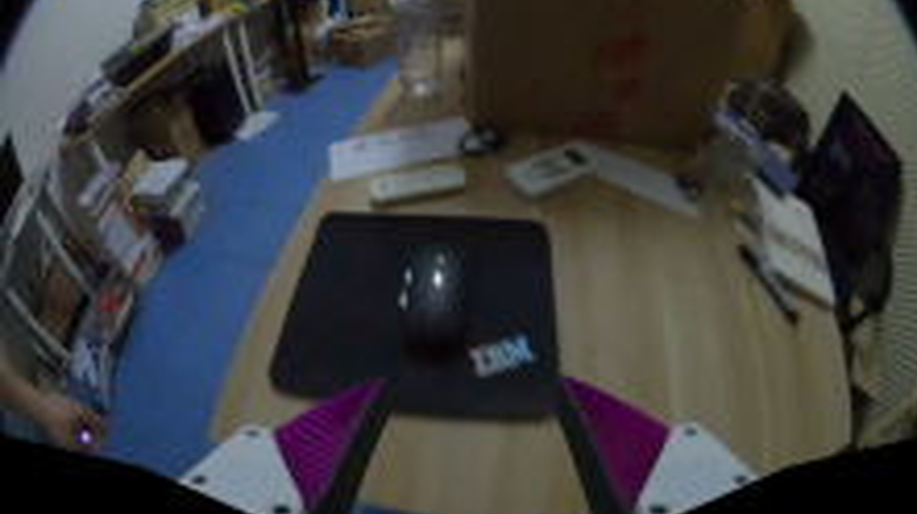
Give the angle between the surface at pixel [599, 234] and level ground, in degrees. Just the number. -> 0
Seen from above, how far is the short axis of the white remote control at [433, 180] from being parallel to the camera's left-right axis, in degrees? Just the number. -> 75
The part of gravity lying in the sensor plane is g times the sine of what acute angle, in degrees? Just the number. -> 38
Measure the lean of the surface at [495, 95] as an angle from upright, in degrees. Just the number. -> 1
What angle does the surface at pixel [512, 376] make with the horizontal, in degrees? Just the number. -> 0
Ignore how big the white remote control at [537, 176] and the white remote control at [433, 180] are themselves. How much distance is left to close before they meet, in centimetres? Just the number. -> 5.3
